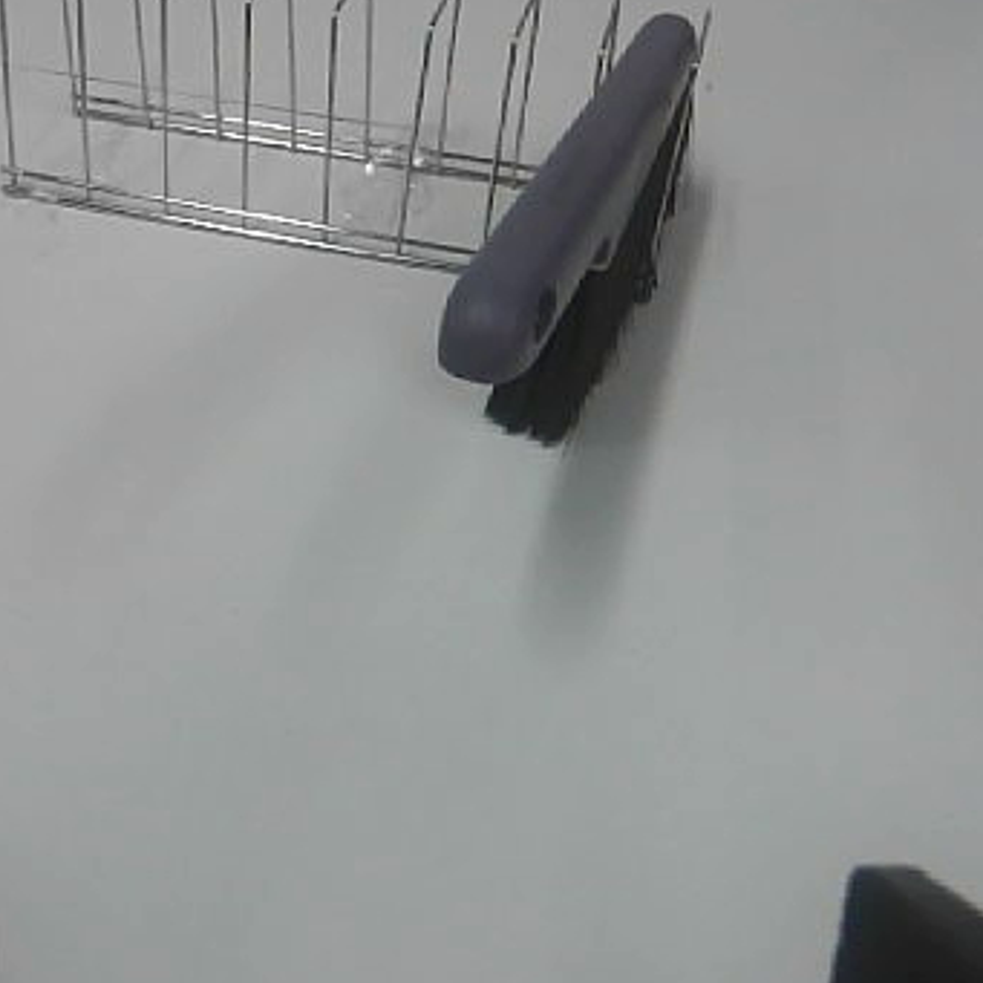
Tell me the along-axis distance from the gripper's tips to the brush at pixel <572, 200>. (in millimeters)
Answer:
366 mm
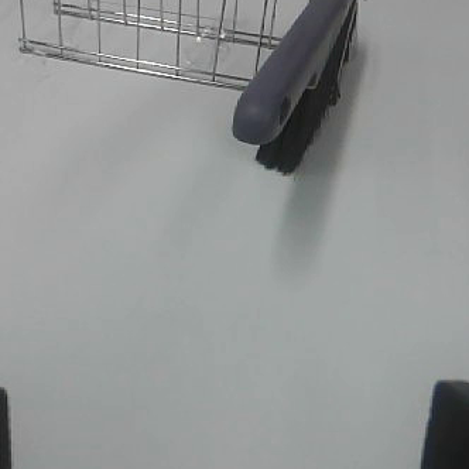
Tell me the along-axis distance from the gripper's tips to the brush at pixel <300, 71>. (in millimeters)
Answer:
349 mm
